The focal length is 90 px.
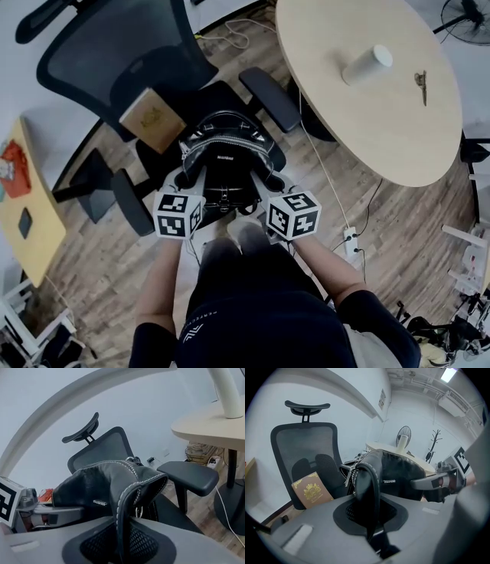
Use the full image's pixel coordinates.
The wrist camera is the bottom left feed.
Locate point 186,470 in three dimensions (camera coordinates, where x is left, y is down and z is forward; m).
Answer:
(-0.176, 0.011, 0.219)

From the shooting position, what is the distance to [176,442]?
104.8 cm

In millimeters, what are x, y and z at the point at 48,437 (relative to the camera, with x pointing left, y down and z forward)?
(747, -304, 761)

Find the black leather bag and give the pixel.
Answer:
(98, 487)

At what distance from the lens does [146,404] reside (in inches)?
34.22

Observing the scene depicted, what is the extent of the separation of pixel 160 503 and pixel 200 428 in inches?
15.09

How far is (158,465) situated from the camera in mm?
1067

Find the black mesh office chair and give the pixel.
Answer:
(104,447)

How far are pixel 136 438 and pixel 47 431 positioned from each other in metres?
0.930

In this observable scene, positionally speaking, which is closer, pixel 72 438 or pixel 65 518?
pixel 65 518

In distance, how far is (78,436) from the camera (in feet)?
2.070

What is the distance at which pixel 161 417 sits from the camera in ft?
3.067

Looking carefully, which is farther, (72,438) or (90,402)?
(90,402)

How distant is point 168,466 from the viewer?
31.1 cm

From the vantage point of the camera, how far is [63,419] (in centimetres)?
75.2

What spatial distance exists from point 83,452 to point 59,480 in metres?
0.511

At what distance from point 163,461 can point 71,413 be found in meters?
1.146

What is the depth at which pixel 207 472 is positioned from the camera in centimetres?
16.2

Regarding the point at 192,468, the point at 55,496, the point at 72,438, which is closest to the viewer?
the point at 55,496
